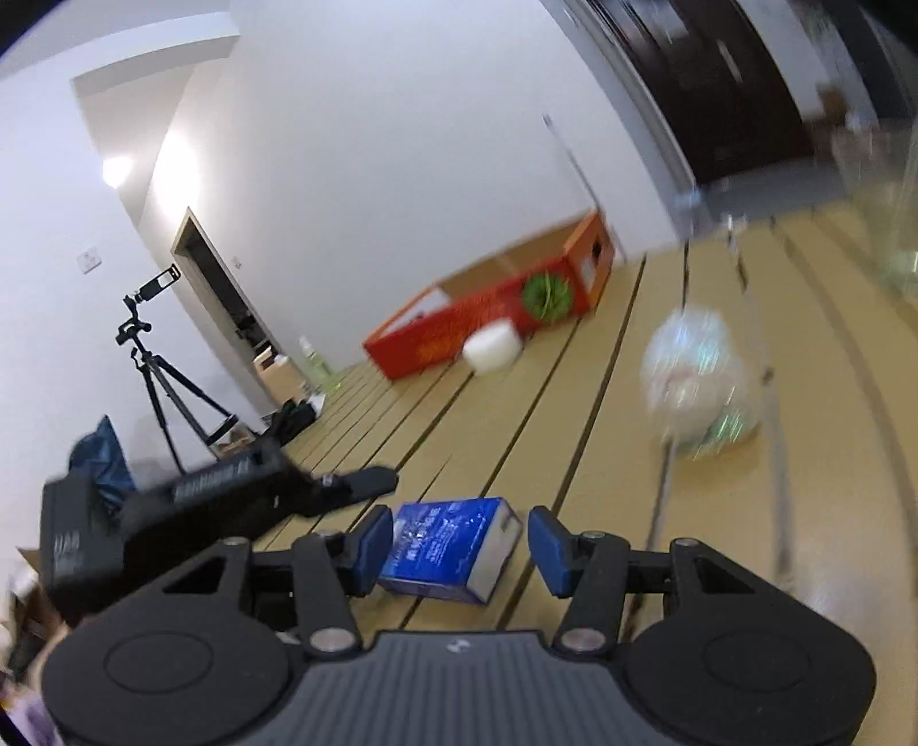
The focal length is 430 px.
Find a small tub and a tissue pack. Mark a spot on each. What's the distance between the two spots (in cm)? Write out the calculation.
Small tub: pixel (494, 347), depth ≈ 44.2 cm
Tissue pack: pixel (452, 548), depth ≈ 19.8 cm
Gap in the image plane ≈ 14.0 cm
Depth gap = 44.2 − 19.8 = 24.4 cm
Straight-line distance = √(gap in the image plane² + depth gap²) = √(14.0² + 24.4²) = 28.1 cm
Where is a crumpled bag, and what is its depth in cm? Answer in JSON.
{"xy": [697, 381], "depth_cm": 16.8}
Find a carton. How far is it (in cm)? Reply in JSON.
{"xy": [494, 310], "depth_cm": 47.1}
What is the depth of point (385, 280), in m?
2.273
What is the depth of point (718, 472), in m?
0.177
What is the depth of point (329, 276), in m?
2.478
